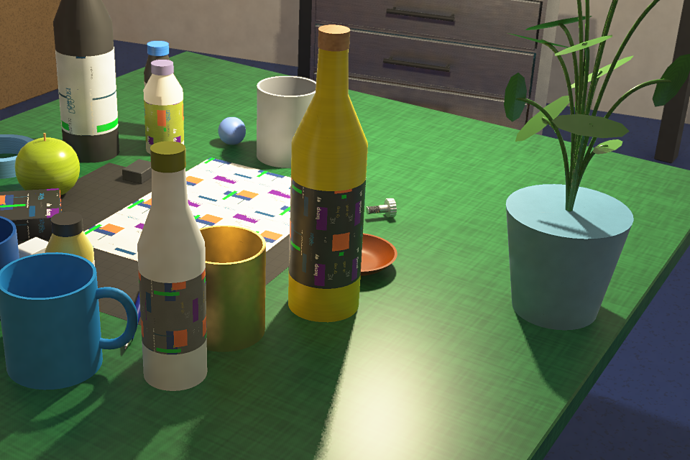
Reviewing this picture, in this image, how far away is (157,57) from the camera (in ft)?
4.89

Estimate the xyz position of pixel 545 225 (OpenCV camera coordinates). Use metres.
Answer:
(0.202, -0.005, 1.064)

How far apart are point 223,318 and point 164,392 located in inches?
3.68

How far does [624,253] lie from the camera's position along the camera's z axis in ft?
4.18

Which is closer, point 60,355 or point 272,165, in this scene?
point 60,355

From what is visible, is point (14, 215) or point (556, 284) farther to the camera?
point (14, 215)

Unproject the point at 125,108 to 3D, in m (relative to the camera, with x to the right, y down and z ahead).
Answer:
(-0.339, -0.187, 1.638)

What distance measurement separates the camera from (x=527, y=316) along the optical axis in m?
1.12

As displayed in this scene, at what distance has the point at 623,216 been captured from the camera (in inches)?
42.90

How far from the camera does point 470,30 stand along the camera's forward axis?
244.2 centimetres

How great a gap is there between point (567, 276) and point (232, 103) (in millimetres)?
774

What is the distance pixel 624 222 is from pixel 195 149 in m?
0.67

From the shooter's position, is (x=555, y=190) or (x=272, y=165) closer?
(x=555, y=190)

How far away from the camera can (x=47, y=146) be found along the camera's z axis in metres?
1.31

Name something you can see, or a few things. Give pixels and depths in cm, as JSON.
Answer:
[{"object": "bottle", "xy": [328, 192], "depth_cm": 103.7}, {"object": "bolt", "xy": [384, 208], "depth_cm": 132.4}]

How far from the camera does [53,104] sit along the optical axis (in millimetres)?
1641

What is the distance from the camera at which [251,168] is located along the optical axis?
57.16 inches

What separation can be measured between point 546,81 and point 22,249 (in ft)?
5.76
